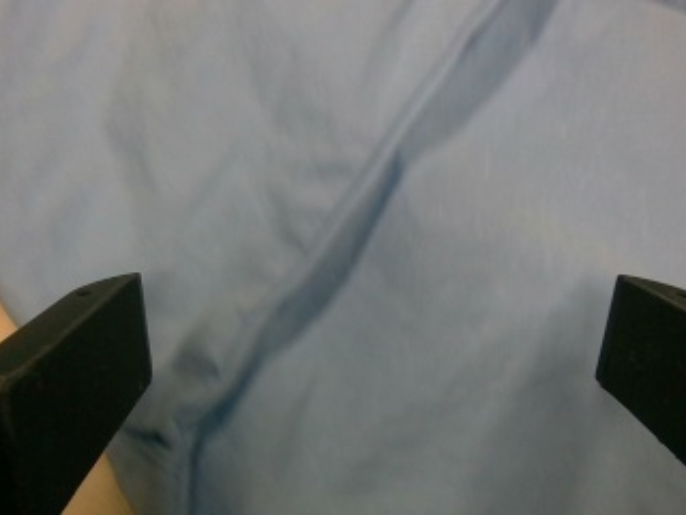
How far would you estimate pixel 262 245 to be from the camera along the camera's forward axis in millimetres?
139

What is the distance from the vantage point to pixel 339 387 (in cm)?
12.9

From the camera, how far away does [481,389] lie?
5.06 inches

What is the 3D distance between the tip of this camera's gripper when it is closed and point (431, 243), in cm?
3.3

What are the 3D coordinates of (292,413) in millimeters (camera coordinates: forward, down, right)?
(127, 42, -14)

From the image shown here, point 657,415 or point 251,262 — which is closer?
point 657,415

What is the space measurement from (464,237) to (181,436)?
93 millimetres

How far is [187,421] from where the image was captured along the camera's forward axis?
10.9cm

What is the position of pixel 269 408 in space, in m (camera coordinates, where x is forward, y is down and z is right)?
(0.127, 0.041, -0.020)

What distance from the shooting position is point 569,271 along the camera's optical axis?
136 mm

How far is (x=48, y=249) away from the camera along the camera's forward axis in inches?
5.29

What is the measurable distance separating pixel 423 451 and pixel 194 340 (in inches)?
2.66

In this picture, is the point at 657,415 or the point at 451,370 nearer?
the point at 657,415

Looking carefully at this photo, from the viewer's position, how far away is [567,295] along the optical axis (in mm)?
134

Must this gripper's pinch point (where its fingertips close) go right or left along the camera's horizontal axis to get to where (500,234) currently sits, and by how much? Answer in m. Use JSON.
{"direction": "right", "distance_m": 0.039}

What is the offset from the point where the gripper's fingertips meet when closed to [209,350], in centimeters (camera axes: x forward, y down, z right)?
(0.2, 1.6, -4.1)

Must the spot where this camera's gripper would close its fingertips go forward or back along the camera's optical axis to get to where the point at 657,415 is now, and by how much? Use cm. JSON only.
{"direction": "back", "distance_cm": 3.1}

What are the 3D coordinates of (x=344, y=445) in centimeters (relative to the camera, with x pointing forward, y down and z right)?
(12.5, 5.0, 0.0)

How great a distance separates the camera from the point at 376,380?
0.426 feet

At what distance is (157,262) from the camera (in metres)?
0.136

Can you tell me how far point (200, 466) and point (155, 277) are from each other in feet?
0.174

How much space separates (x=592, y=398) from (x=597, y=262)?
0.039 meters

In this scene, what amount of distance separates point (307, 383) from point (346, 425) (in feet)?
0.051

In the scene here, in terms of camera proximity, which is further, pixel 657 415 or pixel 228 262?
pixel 228 262
